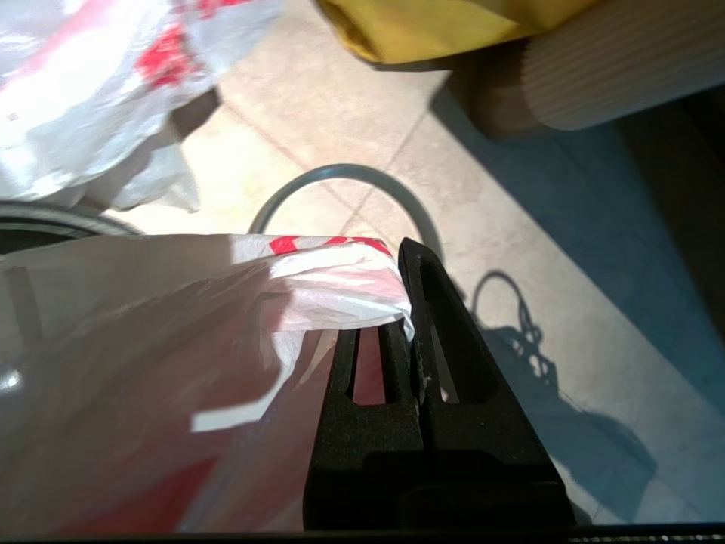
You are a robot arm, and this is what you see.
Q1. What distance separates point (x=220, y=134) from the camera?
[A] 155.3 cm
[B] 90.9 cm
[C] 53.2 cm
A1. [C] 53.2 cm

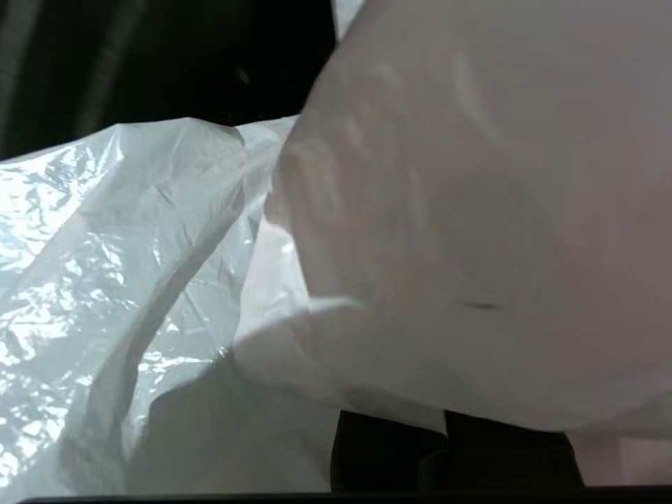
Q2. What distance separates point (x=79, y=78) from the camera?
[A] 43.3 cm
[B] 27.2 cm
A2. [A] 43.3 cm

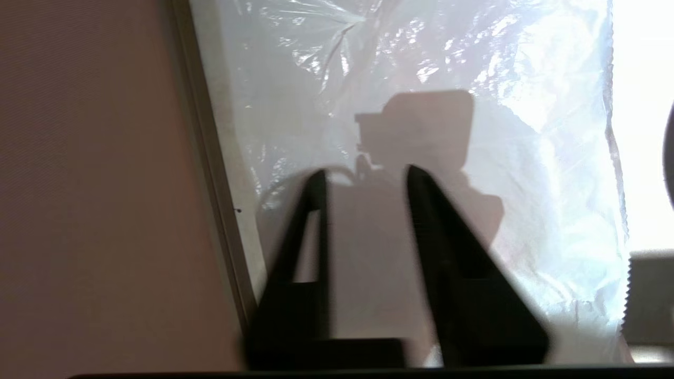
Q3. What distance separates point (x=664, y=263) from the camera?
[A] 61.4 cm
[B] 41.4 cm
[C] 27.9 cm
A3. [C] 27.9 cm

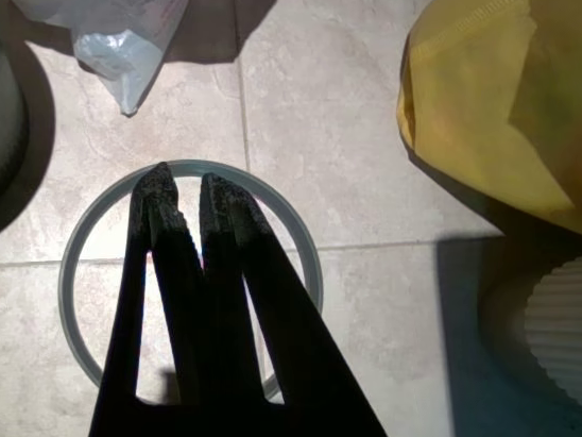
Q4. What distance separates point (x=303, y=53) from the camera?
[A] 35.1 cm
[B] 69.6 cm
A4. [B] 69.6 cm

